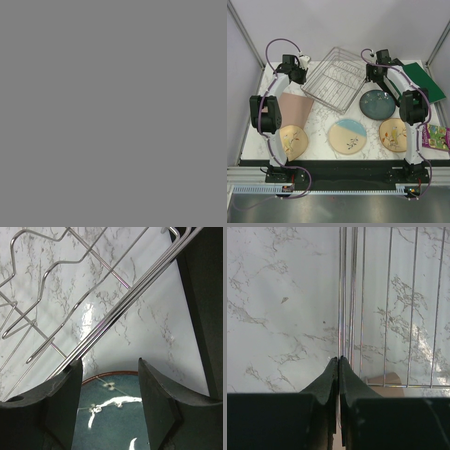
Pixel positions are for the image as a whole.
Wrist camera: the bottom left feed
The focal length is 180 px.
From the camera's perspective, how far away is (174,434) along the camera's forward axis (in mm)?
66

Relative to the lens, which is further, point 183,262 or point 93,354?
point 93,354

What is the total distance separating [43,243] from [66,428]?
20.8 centimetres

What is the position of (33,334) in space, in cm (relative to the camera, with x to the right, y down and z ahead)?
(-10.8, -0.5, 25.0)

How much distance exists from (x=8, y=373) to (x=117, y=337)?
0.184 meters

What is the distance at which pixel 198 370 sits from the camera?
0.209 m

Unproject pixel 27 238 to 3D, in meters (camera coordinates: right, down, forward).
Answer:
(-0.101, -0.121, 0.218)

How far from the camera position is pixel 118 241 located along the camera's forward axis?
7.66 inches

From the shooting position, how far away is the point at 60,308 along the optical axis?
0.757 ft

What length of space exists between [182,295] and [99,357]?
0.123 meters

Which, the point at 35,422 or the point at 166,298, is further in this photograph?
the point at 166,298

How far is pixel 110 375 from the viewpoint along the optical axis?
0.210m

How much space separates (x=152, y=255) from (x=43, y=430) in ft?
0.613

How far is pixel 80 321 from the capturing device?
22.9 centimetres

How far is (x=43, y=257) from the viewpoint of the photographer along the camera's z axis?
0.720 feet

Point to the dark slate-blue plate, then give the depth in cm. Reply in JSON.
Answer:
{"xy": [113, 408], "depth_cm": 23.9}

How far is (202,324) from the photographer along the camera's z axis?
0.194 meters

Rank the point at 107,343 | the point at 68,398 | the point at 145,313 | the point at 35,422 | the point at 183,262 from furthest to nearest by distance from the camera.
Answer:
the point at 107,343, the point at 145,313, the point at 183,262, the point at 68,398, the point at 35,422
